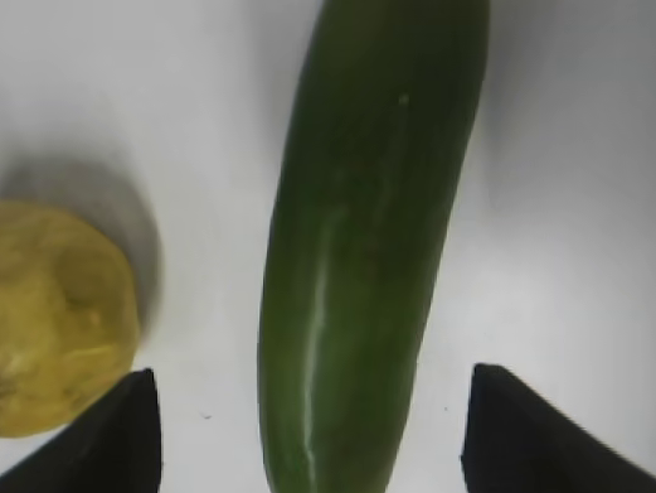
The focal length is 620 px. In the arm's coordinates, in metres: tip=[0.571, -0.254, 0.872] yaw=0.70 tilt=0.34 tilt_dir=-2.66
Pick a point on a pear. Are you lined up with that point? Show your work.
Pear: at (13, 323)
Spot straight below the gripper: (359, 328)
Gap right in the image ~ -0.093 m
Gap up in the image ~ -0.004 m
Image right, in the arm's axes = (cos(yaw), sin(yaw)) = (cos(0.70), sin(0.70)) = (0.765, 0.644)
Image up, in the arm's axes = (-sin(yaw), cos(yaw)) = (-0.644, 0.765)
Move = gap right * image right + gap up * image up = -0.093 * (0.765, 0.644) + (-0.004) * (-0.644, 0.765) = (-0.069, -0.063) m
New position = tip + move = (0.571, -0.254) + (-0.069, -0.063) = (0.502, -0.317) m
Distance to move = sqrt((-0.069)**2 + (-0.063)**2) = 0.093 m
Lined up (within 0.02 m)? 0.093 >= 0.02, so no
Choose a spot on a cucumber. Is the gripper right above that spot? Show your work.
Cucumber: at (365, 254)
Spot straight below the gripper: (359, 328)
Gap right in the image ~ 0.000 m
Gap up in the image ~ 0.019 m
Image right, in the arm's axes = (cos(yaw), sin(yaw)) = (cos(0.70), sin(0.70)) = (0.765, 0.644)
Image up, in the arm's axes = (-sin(yaw), cos(yaw)) = (-0.644, 0.765)
Move = gap right * image right + gap up * image up = 0.000 * (0.765, 0.644) + 0.019 * (-0.644, 0.765) = (-0.012, 0.015) m
New position = tip + move = (0.571, -0.254) + (-0.012, 0.015) = (0.559, -0.239) m
Distance to move = sqrt((-0.012)**2 + 0.015**2) = 0.019 m
Lined up (within 0.02 m)? 0.019 < 0.02, so yes
